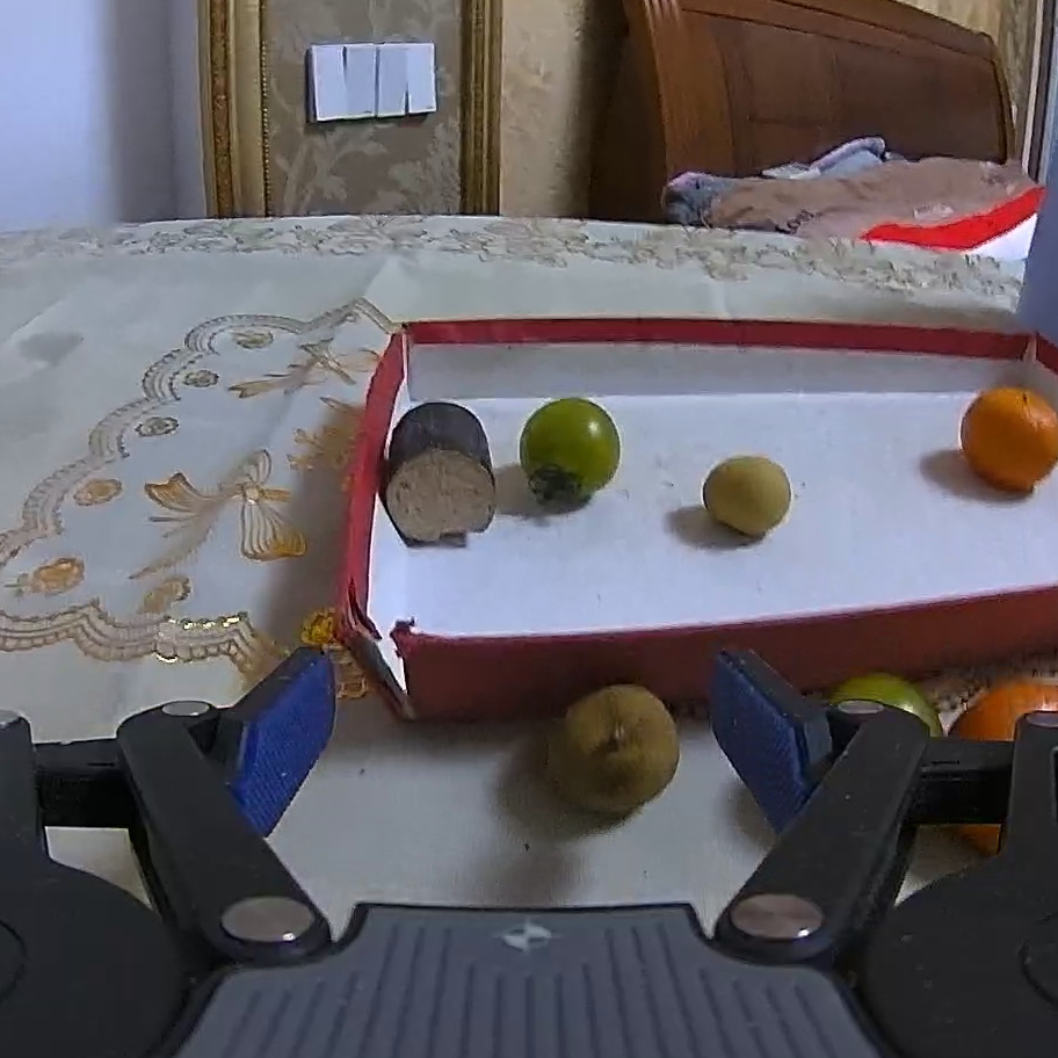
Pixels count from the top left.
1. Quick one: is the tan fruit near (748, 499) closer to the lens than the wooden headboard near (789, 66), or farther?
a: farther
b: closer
b
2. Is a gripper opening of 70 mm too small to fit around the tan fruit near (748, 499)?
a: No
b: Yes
a
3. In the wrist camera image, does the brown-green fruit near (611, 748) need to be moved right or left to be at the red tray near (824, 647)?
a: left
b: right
b
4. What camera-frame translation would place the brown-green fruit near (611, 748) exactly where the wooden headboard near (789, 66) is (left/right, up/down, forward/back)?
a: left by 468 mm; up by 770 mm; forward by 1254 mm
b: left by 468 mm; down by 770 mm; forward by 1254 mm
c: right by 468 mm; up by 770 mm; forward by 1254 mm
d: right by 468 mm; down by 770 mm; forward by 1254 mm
c
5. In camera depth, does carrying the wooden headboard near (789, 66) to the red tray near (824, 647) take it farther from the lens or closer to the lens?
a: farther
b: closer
b
